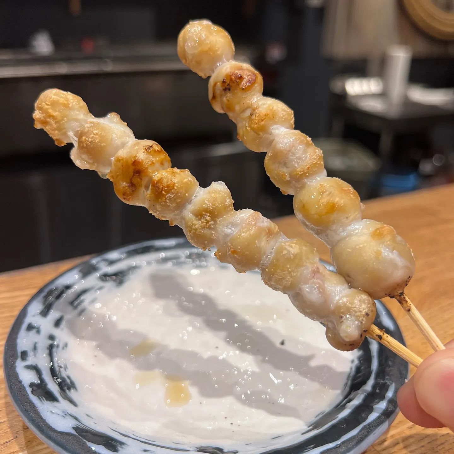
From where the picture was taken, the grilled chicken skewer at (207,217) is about 20.5 centimetres away.
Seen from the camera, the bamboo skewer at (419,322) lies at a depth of 19.9 centimetres.
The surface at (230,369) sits 23.4 centimetres from the camera.
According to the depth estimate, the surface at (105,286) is 26.6 centimetres from the camera.
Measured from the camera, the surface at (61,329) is 23.7 centimetres away.
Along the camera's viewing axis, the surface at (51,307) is 24.4 centimetres out.
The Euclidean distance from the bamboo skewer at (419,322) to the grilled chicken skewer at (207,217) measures 7.4 centimetres.
